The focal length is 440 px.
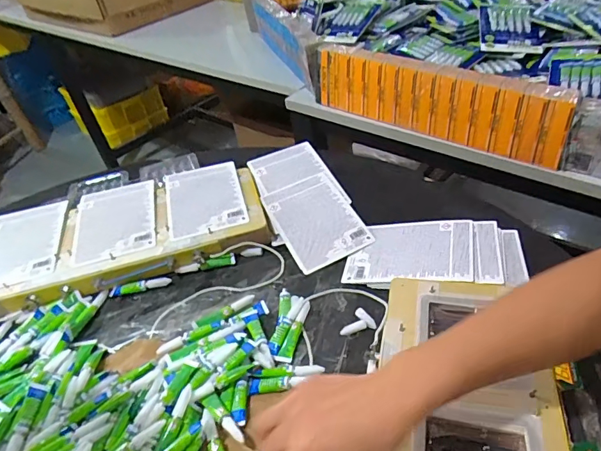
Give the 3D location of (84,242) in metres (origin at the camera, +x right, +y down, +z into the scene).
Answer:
(-0.309, 0.024, 0.661)

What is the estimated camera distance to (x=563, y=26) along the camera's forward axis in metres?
0.84

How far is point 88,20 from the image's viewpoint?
161.2cm

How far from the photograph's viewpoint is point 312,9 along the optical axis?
1.12m

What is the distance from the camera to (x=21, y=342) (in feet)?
1.89

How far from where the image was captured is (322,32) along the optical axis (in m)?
1.10

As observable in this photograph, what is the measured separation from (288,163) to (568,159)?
45.1 cm

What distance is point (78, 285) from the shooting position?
2.036 ft

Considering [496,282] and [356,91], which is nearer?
[496,282]

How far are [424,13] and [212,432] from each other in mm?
993

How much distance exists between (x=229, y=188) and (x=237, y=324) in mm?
244

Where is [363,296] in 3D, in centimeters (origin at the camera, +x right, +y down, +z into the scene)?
(8.2, 9.2, 56.9)

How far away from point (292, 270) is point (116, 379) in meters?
0.25

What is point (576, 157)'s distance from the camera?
2.158 ft

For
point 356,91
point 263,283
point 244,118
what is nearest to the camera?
point 263,283

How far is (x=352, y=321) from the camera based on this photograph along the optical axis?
0.54 m

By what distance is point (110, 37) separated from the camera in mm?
1573

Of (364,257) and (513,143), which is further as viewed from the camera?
(513,143)

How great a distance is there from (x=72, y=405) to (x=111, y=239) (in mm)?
248

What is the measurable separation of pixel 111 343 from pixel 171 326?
74 millimetres

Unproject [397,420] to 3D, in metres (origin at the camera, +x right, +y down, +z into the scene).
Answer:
(0.071, 0.141, 0.315)

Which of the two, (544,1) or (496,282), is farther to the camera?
(544,1)

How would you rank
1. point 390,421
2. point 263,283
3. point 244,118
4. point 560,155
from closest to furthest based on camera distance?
point 390,421, point 263,283, point 560,155, point 244,118
